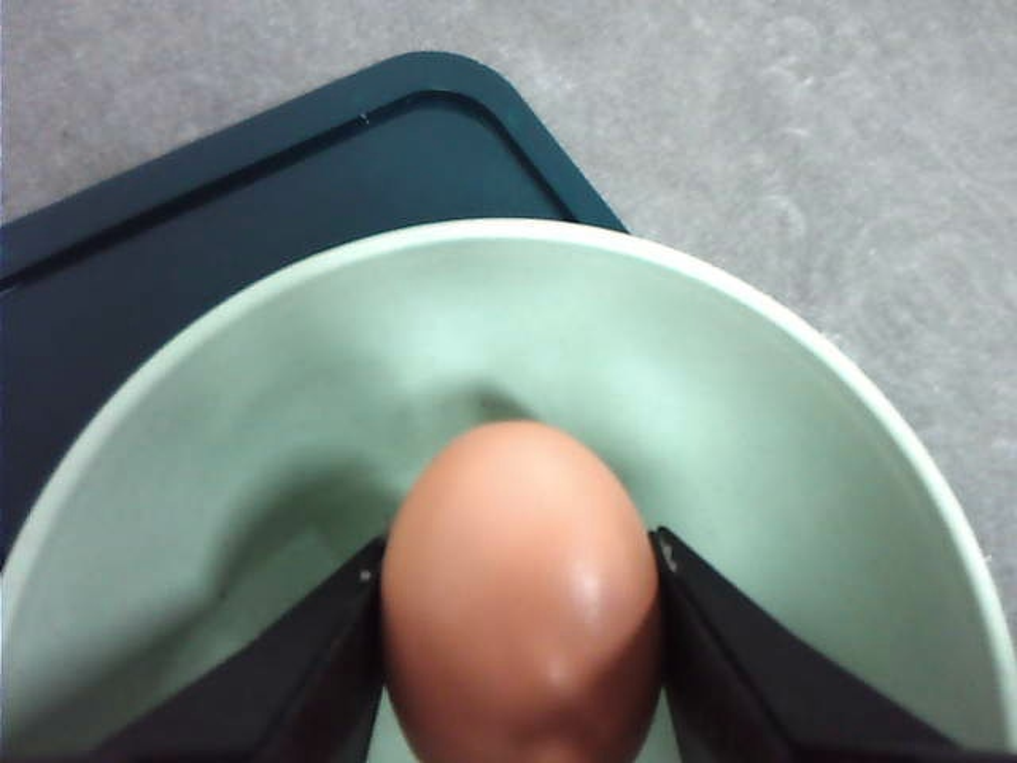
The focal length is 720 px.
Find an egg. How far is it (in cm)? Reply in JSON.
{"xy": [520, 612], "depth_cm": 9.6}
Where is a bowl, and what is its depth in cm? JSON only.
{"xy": [262, 445], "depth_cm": 12.2}
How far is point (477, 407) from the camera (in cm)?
14.4
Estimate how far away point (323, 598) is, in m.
0.101
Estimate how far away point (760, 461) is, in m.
0.131
